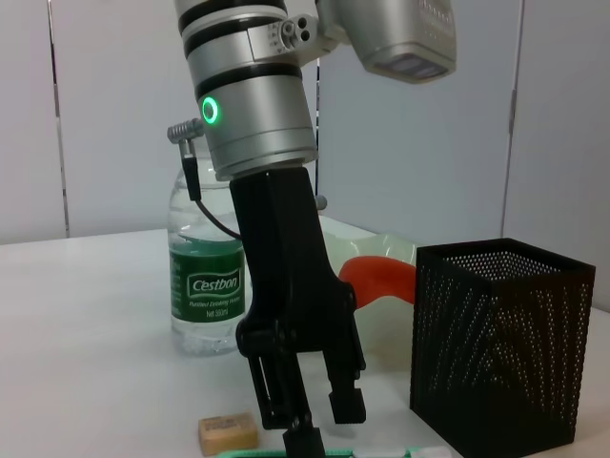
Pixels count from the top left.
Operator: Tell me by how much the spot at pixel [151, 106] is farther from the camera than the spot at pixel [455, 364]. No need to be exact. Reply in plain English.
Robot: Looks like 54 cm.
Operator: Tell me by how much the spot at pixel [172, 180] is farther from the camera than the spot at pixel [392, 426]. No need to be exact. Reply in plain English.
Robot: Looks like 55 cm.
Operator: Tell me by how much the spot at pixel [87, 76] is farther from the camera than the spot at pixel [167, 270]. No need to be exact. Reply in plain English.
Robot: Looks like 14 cm.
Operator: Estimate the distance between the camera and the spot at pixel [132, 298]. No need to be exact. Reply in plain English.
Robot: I'd estimate 59 cm.
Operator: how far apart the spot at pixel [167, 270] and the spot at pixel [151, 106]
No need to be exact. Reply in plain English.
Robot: Straight line: 31 cm.
